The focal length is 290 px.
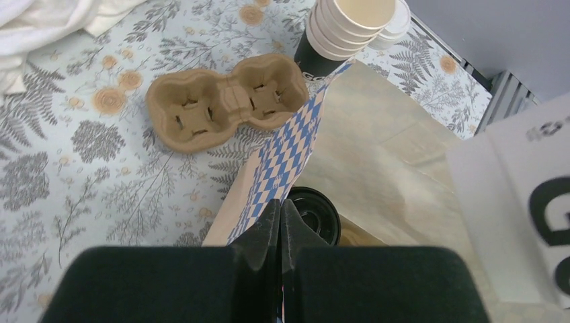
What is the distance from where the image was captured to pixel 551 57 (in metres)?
0.58

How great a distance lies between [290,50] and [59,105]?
0.35 m

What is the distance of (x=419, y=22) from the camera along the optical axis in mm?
623

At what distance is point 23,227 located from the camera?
34.3cm

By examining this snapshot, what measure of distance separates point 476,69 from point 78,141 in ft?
2.67

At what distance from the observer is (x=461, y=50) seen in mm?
662

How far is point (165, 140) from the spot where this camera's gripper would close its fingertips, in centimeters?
25.5

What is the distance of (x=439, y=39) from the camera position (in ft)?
2.06

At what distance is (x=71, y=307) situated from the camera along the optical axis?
29 millimetres

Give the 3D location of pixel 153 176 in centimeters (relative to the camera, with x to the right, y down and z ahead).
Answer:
(-18.2, 1.6, 39.5)

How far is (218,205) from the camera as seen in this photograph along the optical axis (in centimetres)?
41.2

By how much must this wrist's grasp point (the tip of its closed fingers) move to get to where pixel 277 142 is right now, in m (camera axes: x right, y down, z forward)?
(-0.003, -0.032, 0.034)

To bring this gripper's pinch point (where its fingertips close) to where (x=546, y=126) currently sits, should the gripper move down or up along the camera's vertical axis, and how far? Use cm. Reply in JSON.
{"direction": "up", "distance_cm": 3.0}

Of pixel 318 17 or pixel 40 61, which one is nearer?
pixel 318 17

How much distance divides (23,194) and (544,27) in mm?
885

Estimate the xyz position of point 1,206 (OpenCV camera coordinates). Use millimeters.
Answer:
(-339, 50, 341)

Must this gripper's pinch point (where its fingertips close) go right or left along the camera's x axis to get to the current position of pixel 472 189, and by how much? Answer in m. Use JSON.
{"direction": "right", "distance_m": 0.065}

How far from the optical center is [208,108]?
418mm

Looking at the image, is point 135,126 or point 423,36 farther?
point 423,36

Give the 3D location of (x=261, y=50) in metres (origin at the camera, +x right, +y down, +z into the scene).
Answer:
(-0.041, -0.190, 0.480)

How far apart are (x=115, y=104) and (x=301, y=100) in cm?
26.1

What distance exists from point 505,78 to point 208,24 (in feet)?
2.11

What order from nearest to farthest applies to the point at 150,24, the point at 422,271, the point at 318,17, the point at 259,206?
the point at 422,271, the point at 259,206, the point at 318,17, the point at 150,24

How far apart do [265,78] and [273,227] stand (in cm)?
36.9

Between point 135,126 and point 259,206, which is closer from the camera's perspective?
point 259,206

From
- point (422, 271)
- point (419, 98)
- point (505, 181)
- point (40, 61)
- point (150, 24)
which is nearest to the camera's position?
point (422, 271)

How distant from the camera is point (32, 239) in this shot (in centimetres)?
34.3
